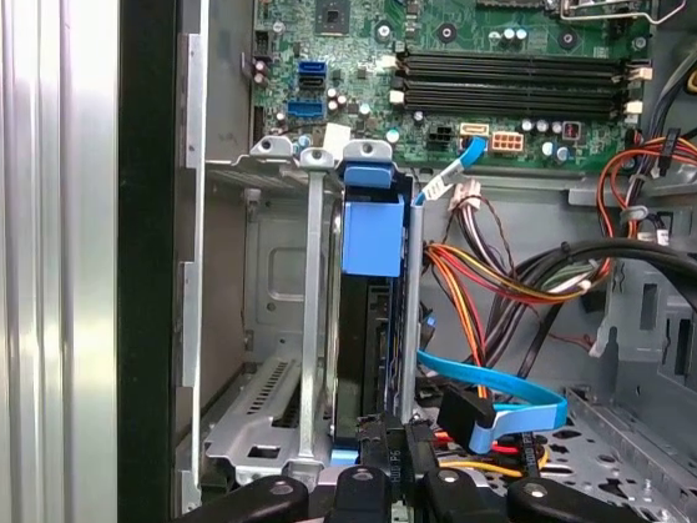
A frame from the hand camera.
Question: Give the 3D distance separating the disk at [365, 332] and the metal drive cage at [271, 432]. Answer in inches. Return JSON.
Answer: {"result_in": 2.7}

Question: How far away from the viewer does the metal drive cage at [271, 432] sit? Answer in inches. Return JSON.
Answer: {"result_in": 8.5}

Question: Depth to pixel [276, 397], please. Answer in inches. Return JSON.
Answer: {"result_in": 10.0}

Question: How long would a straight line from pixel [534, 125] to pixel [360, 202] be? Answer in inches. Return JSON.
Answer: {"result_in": 7.1}

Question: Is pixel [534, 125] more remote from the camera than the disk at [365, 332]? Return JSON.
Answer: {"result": true}

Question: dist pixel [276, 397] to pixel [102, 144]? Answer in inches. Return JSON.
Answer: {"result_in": 8.6}

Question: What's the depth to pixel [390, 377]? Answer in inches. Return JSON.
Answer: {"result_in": 7.5}

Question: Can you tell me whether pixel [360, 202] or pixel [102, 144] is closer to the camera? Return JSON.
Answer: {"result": "pixel [360, 202]"}

